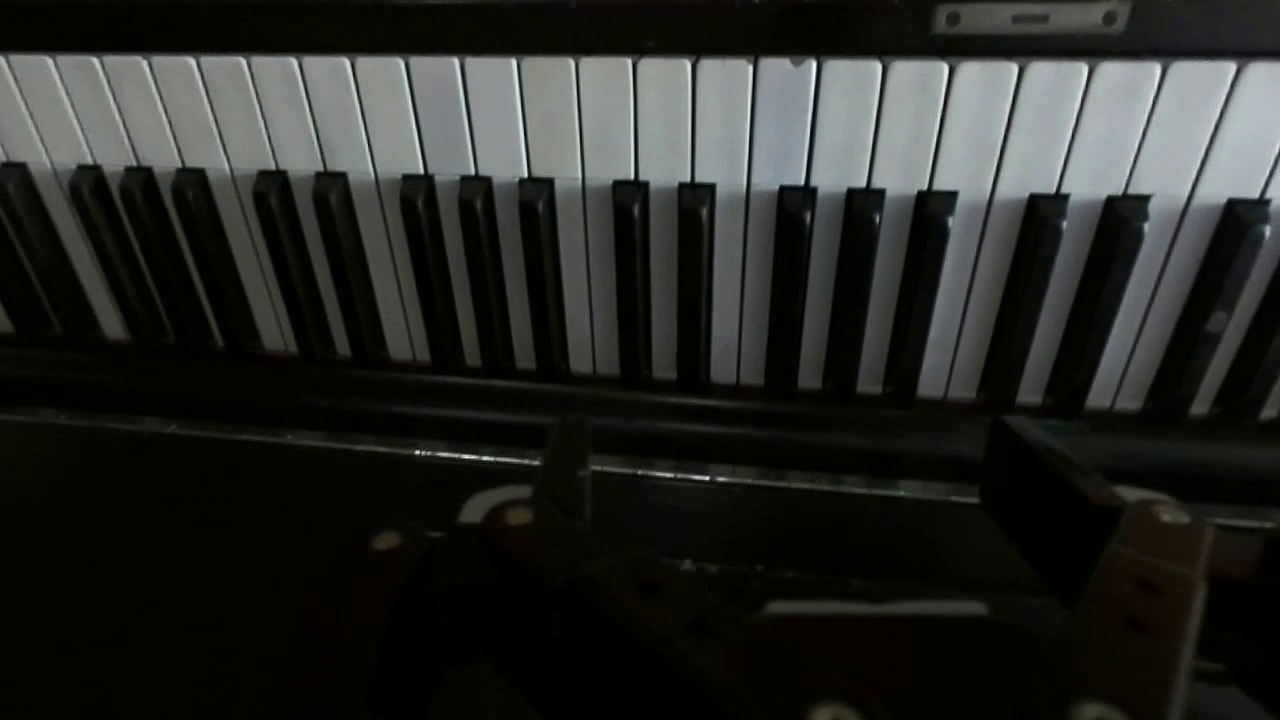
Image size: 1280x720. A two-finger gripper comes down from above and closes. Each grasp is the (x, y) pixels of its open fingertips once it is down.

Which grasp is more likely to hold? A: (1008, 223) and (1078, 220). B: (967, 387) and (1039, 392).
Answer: A

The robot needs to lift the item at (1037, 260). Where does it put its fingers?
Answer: [[989, 280], [1063, 290]]

